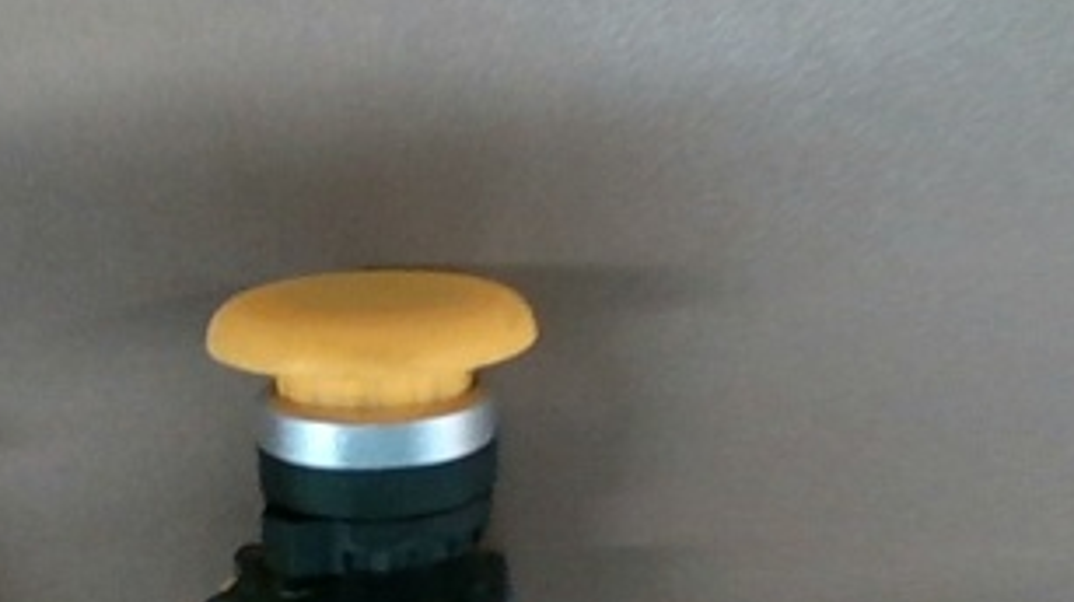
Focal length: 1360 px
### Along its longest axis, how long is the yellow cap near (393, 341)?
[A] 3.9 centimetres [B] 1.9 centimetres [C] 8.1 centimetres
A

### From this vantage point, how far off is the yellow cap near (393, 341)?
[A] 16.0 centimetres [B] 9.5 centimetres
A

